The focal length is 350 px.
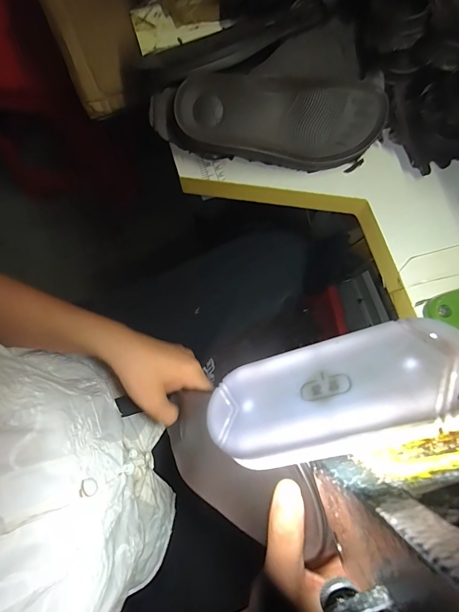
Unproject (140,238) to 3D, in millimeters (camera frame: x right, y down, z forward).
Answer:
(-366, -276, 1435)

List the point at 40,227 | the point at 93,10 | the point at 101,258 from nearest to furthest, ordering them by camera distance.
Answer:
the point at 93,10 → the point at 40,227 → the point at 101,258

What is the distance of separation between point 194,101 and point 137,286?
126.0cm

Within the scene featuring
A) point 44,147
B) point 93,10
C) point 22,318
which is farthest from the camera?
point 44,147

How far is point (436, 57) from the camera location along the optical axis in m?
0.390

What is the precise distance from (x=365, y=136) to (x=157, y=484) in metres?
0.469

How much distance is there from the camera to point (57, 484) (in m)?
0.231

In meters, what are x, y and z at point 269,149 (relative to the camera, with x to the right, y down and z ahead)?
(0.046, -0.178, 0.400)

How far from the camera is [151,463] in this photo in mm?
407

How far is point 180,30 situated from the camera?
1.535ft

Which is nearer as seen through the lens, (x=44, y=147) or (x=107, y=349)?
(x=107, y=349)

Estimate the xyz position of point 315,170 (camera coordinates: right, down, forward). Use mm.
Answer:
(104, -164, 423)

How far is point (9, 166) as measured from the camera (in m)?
1.108

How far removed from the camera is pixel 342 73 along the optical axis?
0.400m

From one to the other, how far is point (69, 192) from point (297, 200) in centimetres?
104.5

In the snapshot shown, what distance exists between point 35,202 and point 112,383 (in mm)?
1100

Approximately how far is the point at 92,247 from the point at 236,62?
1.155 metres

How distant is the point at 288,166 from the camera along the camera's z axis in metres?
0.416

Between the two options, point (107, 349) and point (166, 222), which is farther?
point (166, 222)

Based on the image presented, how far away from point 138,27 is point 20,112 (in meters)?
0.608

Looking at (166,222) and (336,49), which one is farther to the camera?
(166,222)

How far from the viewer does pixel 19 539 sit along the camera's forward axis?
204 millimetres

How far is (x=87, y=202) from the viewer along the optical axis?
1.262 meters
